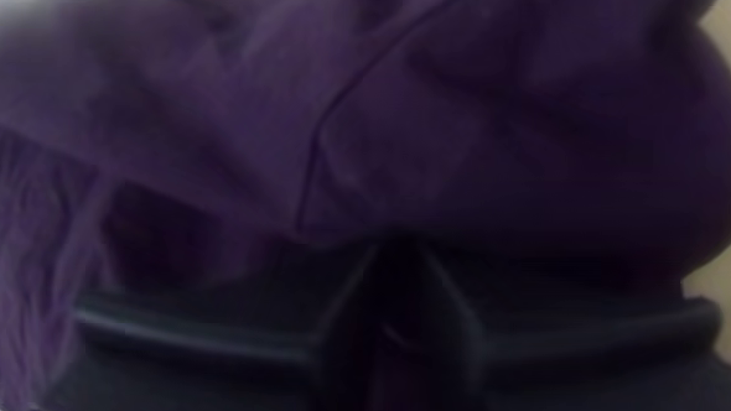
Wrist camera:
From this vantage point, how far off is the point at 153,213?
It's about 15.4 cm away.

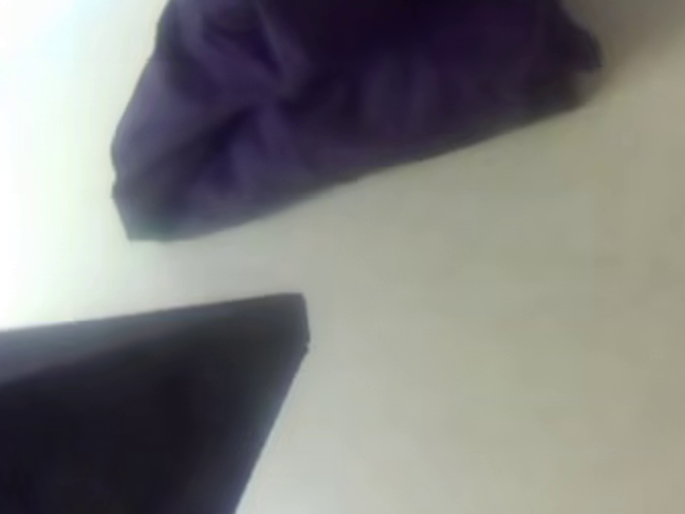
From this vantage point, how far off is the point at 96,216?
It's about 44.7 cm away.

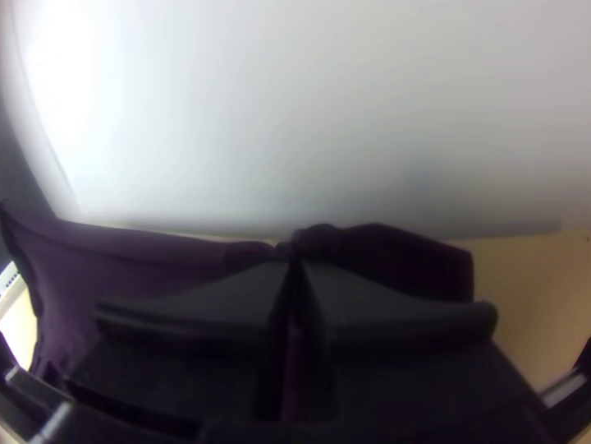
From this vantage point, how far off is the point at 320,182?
It's about 50.9 cm away.

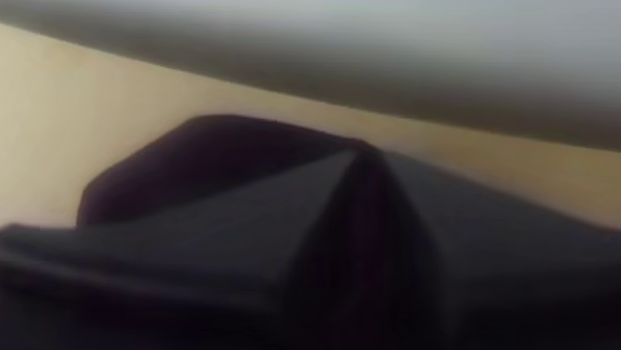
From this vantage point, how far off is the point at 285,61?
It's about 45.6 cm away.

